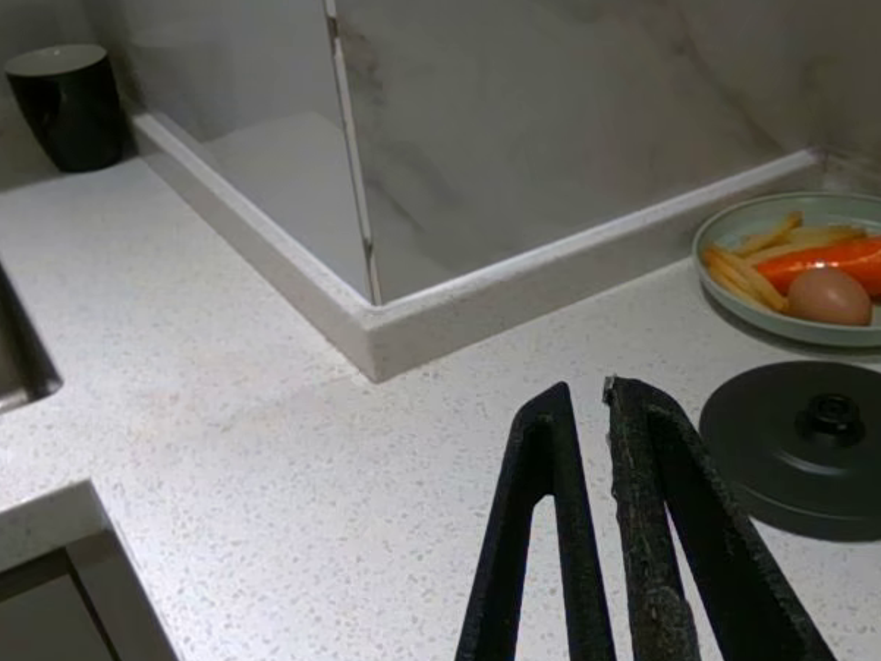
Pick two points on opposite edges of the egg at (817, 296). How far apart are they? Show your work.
Real size ~ 4.9 cm
Edges: (787, 296), (870, 296)
Apparent size = 870 - 787 = 83 px
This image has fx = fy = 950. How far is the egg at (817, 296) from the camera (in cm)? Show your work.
Depth = focal length * real size / apparent size = 950 * 4.9 / 83 = 56.1 cm
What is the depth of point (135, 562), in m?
0.48
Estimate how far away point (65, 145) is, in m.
0.86
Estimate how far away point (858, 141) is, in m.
0.73
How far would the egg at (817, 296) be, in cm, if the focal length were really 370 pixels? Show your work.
Depth = focal length * real size / apparent size = 370 * 4.9 / 83 = 21.8 cm
